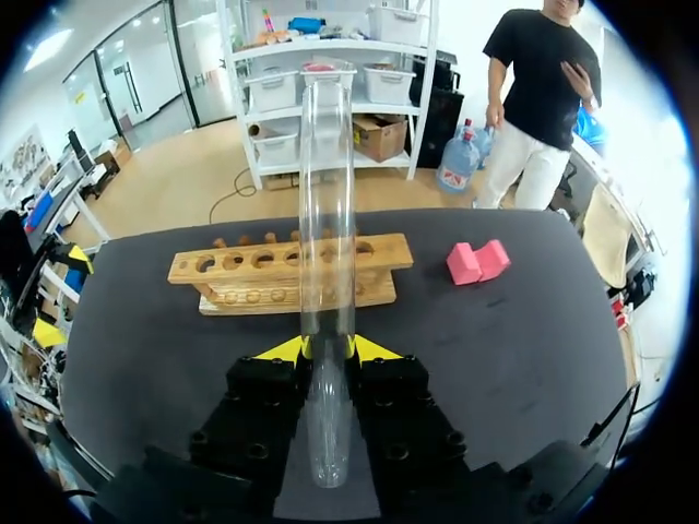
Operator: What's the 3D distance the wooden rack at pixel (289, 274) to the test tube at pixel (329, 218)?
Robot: 11.3 centimeters
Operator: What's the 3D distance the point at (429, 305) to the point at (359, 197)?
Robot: 134.4 centimeters
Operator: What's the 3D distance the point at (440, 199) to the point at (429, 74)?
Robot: 89.1 centimeters
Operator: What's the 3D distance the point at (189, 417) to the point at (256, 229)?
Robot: 28.1 centimeters
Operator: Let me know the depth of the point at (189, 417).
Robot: 17.4 centimeters
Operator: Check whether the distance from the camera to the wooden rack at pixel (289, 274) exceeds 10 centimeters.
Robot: yes
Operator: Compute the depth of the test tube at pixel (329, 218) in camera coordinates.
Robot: 9.4 centimeters
